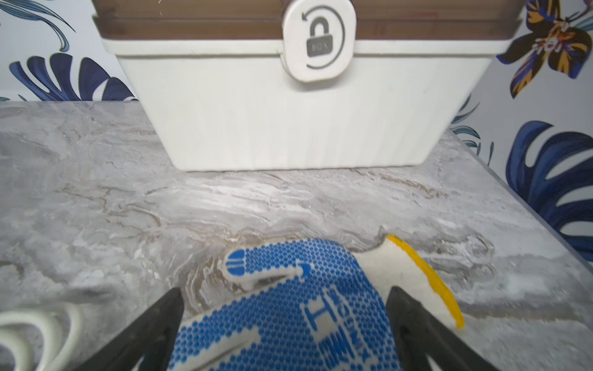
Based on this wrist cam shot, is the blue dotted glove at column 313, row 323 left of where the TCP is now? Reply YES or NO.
NO
